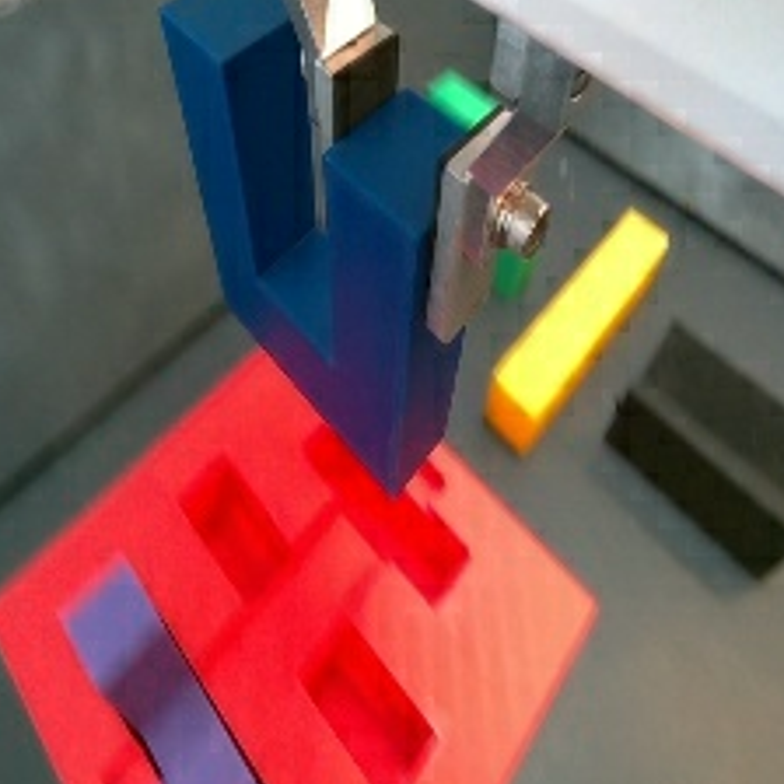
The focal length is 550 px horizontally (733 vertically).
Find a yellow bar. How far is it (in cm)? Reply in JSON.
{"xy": [554, 355], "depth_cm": 39.6}
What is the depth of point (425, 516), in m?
0.33
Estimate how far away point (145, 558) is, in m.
0.30
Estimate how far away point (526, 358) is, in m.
0.39
